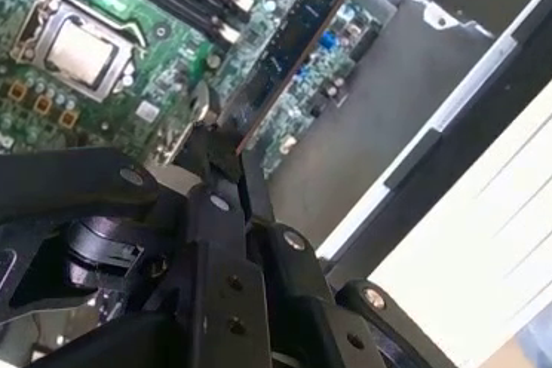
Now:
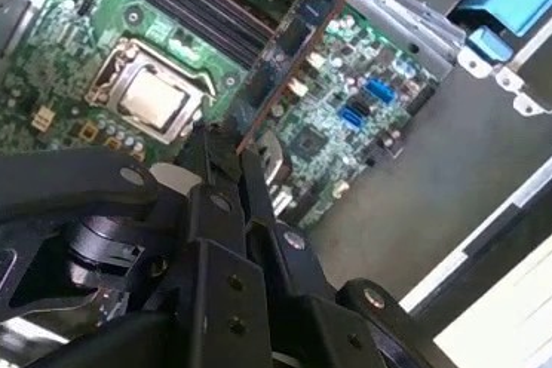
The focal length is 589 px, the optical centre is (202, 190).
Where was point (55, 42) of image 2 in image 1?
out of view
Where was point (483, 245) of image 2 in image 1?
[404, 176]
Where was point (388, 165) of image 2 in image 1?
[333, 115]
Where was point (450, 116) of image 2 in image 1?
[390, 57]
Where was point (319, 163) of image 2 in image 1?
hidden
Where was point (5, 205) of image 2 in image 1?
on the gripper
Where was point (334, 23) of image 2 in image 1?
out of view
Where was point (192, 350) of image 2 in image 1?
on the gripper
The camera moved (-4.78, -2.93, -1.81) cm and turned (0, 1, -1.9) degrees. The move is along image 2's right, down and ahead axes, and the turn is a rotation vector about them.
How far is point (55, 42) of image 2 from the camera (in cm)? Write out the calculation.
Same point in image 1: out of view, so can't triangulate
Depth ≈ 37.3 cm
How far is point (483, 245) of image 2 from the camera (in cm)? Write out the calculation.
Same point in image 1: (404, 176)
Lens distortion: small
Without the rotation = (404, 176) rotated by (0, -1, 1.9) degrees = (393, 183)
Parallax in x = 393 − 483 = -90 px
Pixels from centre = 393 − 202 = 191 px
Depth = (focal length × move right − pixels from centre × move ahead) / parallax = (589 × (-4.78) − 191 × (-1.81)) / (-90) = (-2815.42 − (-345.71)) / (-90) = -2469.71 / (-90) = 27.4 cm
